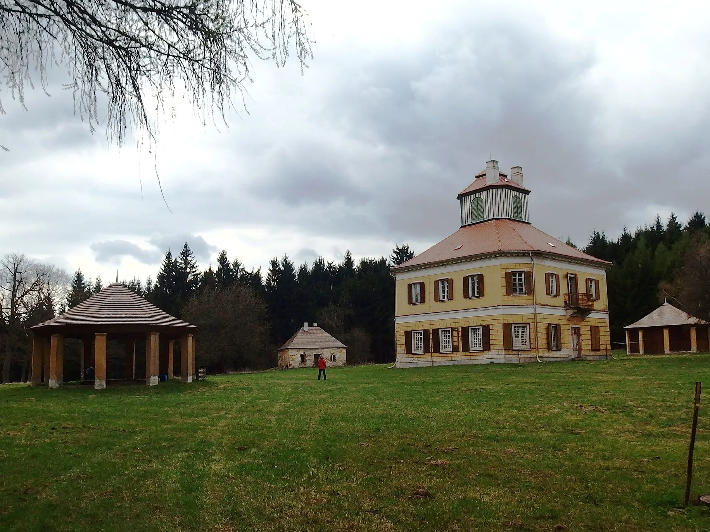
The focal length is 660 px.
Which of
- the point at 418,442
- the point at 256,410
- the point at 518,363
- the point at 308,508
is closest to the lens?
the point at 308,508

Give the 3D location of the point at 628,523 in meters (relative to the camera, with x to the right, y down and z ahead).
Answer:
(2.96, 2.79, 7.03)

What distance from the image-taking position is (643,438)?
1180 cm

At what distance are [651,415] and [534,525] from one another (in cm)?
859

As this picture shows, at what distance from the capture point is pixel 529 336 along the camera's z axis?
37.0 m

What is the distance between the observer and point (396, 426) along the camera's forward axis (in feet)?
44.8

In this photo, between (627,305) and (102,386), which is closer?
(102,386)

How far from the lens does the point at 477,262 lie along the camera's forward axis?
38.7 meters

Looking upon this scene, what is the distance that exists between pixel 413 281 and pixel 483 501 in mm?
34419

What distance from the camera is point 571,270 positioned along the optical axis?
40.1 m

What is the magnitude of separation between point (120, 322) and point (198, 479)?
17.4m

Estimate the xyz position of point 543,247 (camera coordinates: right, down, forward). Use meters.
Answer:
(11.29, -1.11, 39.12)

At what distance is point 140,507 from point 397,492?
3170 mm

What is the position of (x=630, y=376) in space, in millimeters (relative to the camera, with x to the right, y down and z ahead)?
(10386, 4152, 24468)

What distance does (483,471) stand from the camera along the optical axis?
9476mm

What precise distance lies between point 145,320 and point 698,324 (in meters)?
35.3

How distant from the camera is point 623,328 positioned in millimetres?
49567

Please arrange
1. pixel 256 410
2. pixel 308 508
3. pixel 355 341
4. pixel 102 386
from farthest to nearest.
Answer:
pixel 355 341
pixel 102 386
pixel 256 410
pixel 308 508

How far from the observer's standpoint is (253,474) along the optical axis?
31.6 ft

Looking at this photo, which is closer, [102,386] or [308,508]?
[308,508]

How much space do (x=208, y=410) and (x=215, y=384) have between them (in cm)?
1077

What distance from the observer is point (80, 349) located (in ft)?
181

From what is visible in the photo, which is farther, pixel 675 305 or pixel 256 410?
pixel 675 305
